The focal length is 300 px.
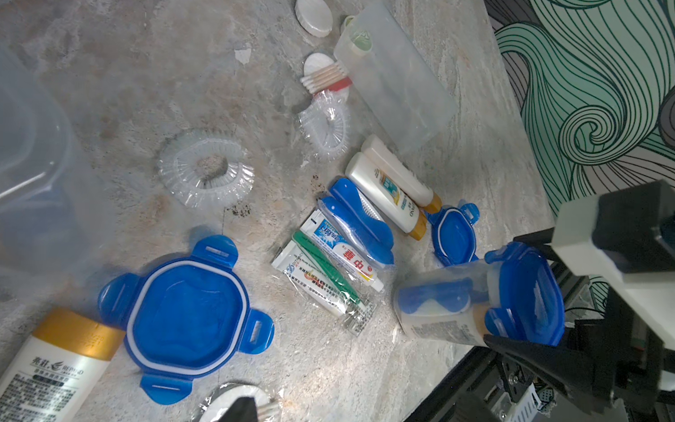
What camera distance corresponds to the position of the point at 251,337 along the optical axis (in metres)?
0.253

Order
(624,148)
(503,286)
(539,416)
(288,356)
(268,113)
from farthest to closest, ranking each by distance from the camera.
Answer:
1. (624,148)
2. (539,416)
3. (268,113)
4. (288,356)
5. (503,286)

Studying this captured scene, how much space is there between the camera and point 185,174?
25.4 centimetres

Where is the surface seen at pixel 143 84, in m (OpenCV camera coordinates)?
(-0.155, -0.094, 0.260)

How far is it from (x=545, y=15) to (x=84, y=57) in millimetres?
763

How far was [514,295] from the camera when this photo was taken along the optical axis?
0.730ft

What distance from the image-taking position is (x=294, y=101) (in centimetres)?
33.5

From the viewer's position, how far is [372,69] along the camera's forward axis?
40.2 centimetres

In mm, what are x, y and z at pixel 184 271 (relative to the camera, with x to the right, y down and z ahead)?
(-118, 45, 238)

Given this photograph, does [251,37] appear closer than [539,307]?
No

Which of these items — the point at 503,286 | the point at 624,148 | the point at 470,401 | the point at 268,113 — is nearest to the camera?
the point at 470,401

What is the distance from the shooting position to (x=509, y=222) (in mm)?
513

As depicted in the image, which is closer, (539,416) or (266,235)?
(266,235)

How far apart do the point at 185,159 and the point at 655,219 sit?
295mm

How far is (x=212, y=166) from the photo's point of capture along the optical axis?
26.5 centimetres

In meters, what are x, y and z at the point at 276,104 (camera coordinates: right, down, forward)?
(-0.062, -0.101, 0.321)

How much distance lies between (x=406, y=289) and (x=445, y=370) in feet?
0.417

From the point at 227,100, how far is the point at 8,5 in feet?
0.468

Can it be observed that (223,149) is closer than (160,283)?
No

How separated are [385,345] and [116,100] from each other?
0.322 m

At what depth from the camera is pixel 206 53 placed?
294mm

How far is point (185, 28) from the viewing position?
0.947ft

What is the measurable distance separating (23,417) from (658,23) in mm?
882
